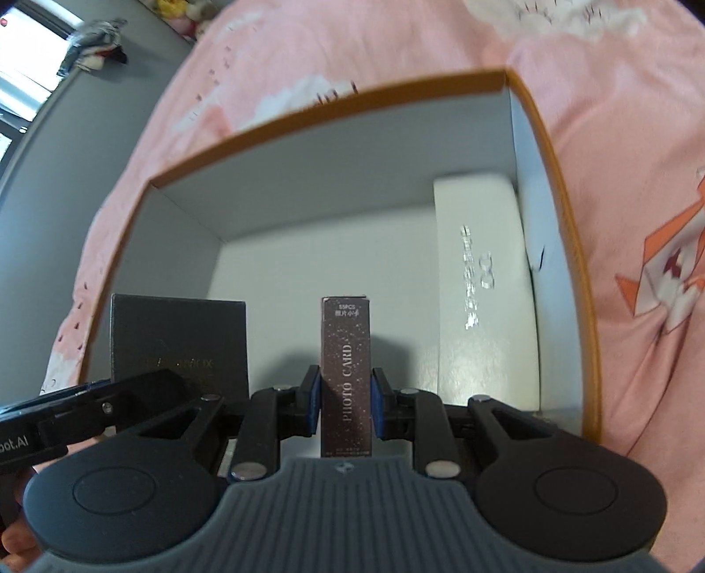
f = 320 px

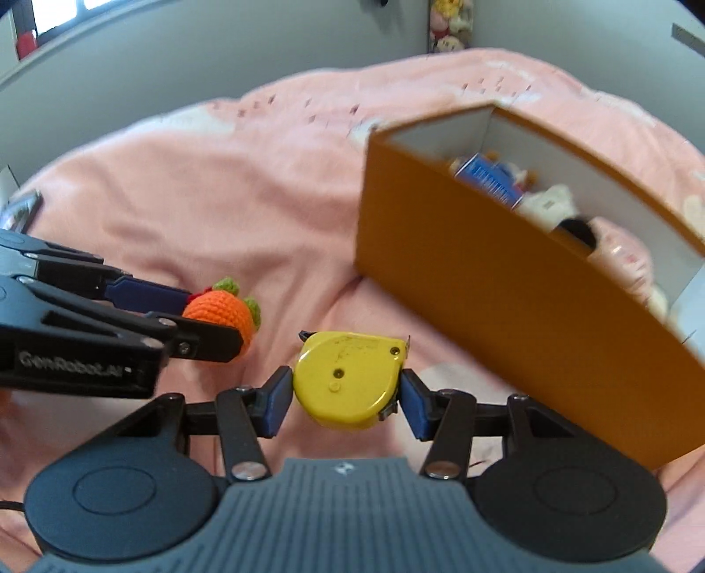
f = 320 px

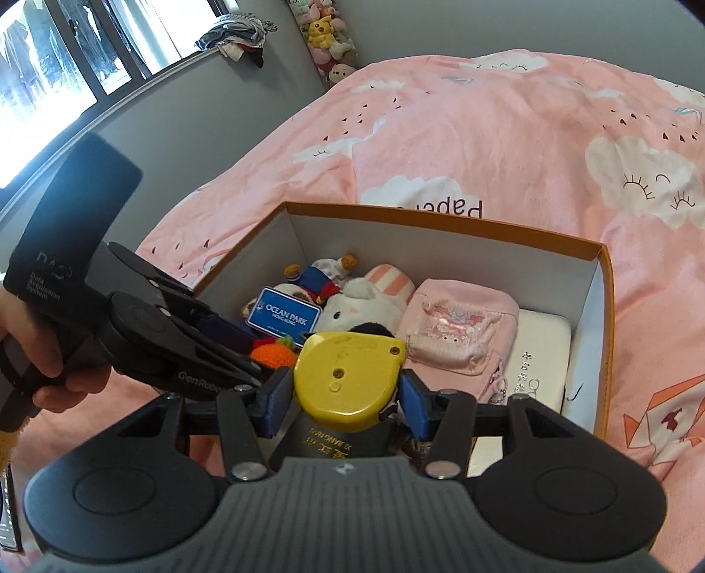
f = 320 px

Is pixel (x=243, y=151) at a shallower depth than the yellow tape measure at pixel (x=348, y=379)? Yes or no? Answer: No.
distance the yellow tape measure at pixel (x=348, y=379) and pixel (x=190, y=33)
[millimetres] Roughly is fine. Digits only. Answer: 2032
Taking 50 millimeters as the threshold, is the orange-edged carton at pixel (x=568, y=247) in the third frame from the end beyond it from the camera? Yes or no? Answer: Yes.
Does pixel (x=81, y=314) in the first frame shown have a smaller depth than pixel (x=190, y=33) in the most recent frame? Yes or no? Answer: Yes.
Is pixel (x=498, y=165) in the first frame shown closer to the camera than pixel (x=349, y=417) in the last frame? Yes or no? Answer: No.
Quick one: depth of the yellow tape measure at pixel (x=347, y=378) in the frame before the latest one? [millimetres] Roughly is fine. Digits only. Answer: 130
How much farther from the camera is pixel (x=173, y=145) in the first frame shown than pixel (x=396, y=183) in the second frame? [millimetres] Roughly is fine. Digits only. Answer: 215
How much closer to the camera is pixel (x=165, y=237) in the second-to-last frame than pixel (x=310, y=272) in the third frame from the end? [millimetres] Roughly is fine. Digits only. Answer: 78
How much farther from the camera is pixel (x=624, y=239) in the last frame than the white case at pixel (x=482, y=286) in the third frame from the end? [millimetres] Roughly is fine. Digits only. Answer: 32
